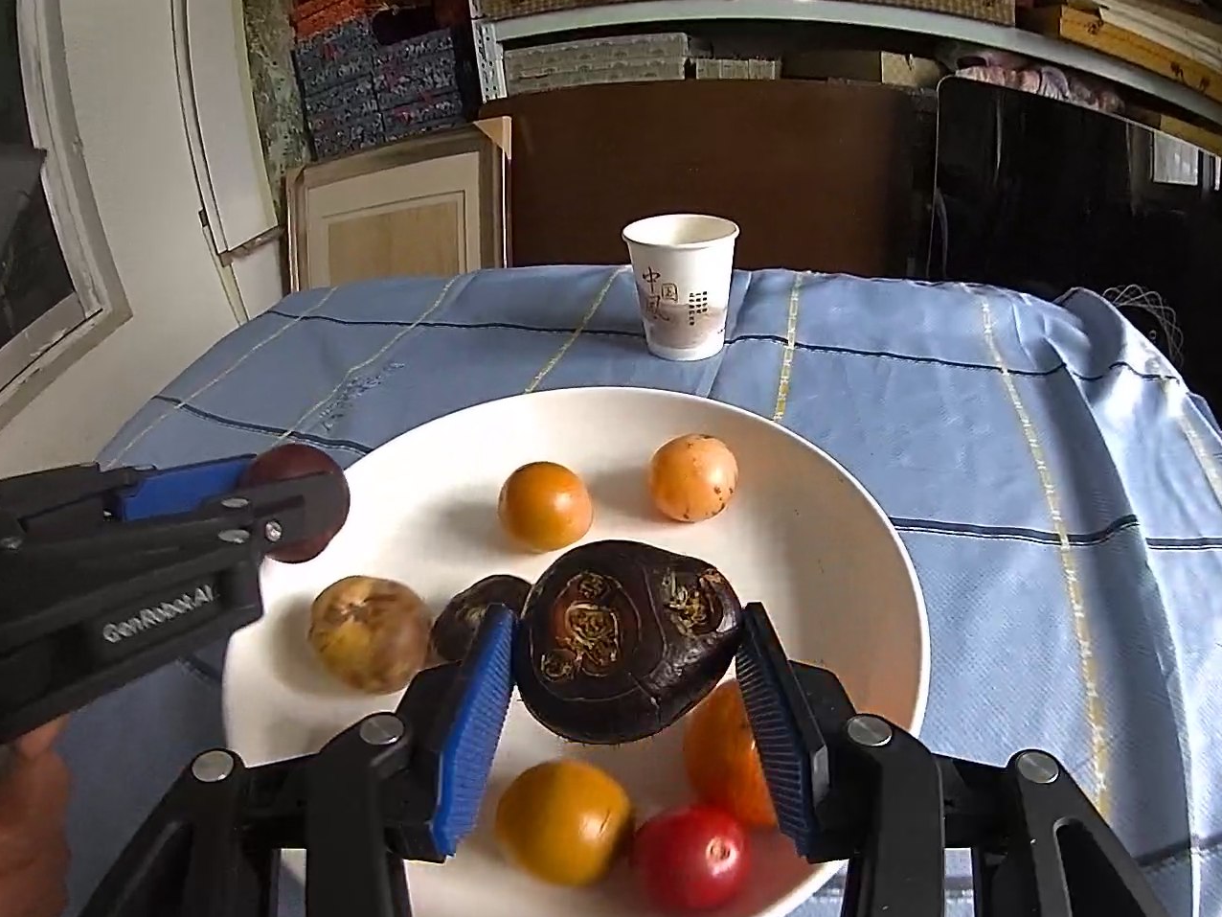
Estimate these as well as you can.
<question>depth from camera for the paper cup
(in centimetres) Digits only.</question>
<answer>33.5</answer>
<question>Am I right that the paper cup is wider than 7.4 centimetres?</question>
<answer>No.</answer>
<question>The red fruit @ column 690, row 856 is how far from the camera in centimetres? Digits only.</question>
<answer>12.3</answer>
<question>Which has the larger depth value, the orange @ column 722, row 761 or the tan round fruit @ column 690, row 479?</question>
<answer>tan round fruit</answer>
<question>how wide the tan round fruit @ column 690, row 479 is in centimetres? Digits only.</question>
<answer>3.8</answer>
